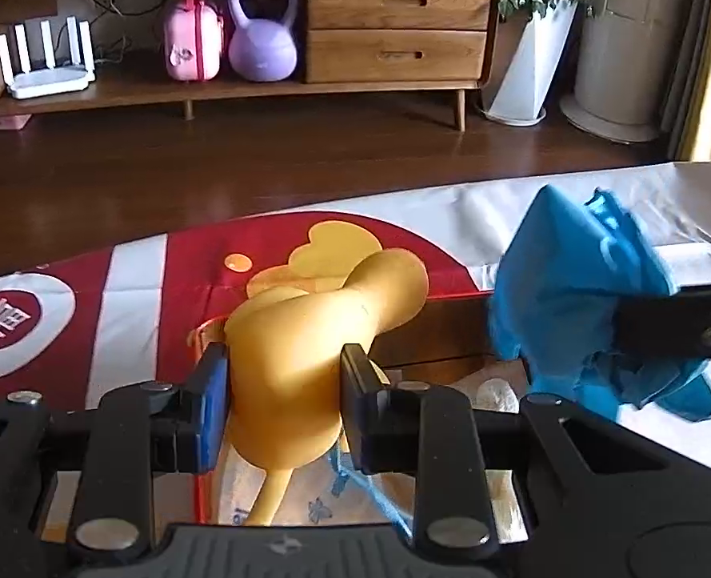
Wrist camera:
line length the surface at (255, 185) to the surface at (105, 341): 108.5 cm.
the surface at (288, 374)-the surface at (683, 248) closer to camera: The surface at (288, 374).
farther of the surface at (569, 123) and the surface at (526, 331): The surface at (569, 123).
